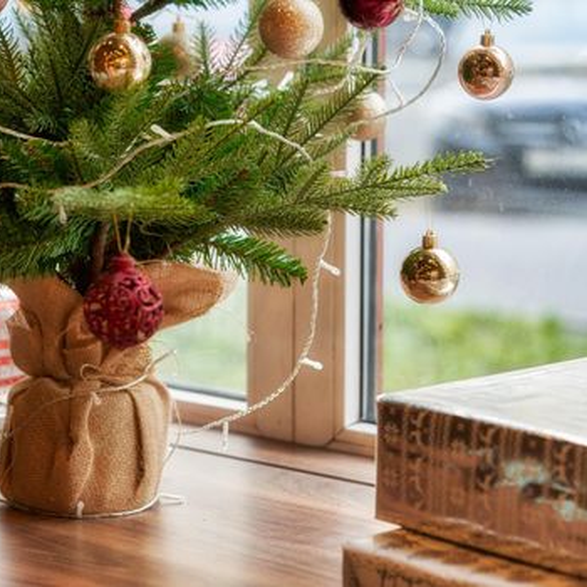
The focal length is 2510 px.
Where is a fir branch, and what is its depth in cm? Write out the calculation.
Location: (133, 205)
Edges: (52, 202), (210, 213)
Size in pixels = √((210 - 52)² + (213 - 202)²) = 158 px
Real size ≈ 11.8 cm
Depth = focal length · real size / size in pixels = 2510 · 11.8 / 158 = 187.5 cm
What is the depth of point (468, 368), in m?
2.36
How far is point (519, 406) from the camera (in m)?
1.80
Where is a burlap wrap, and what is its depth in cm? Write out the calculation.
Location: (89, 401)
Edges: (49, 512), (153, 264)
Size in pixels = √((153 - 49)² + (512 - 264)²) = 269 px
Real size ≈ 22.5 cm
Depth = focal length · real size / size in pixels = 2510 · 22.5 / 269 = 209.9 cm
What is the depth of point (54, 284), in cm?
206.3
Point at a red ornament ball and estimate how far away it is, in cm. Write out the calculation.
Location: (123, 306)
Edges: (119, 255), (126, 348)
Size in pixels = √((126 - 119)² + (348 - 255)²) = 93 px
Real size ≈ 6.8 cm
Depth = focal length · real size / size in pixels = 2510 · 6.8 / 93 = 183.5 cm
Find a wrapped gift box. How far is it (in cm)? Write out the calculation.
Location: (492, 463)
Edges: (378, 443), (586, 482)
Size in pixels = √((586 - 378)² + (482 - 443)²) = 212 px
Real size ≈ 15.0 cm
Depth = focal length · real size / size in pixels = 2510 · 15.0 / 212 = 177.6 cm
